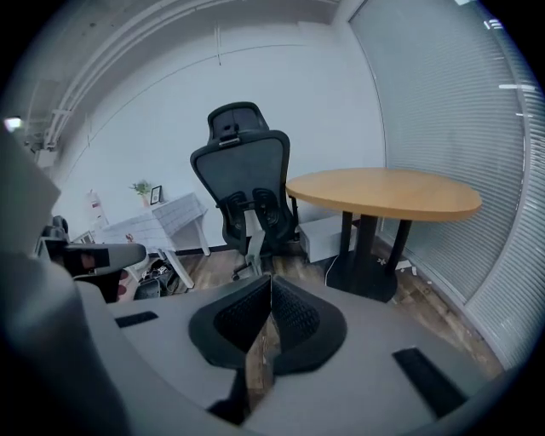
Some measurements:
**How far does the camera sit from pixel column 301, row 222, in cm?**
132.4cm.

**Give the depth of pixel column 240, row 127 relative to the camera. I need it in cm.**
53.8cm.

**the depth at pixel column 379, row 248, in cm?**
103.5cm.

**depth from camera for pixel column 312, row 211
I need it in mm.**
1279mm.

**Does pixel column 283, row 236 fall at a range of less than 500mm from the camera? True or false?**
False.

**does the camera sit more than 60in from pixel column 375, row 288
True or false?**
False.

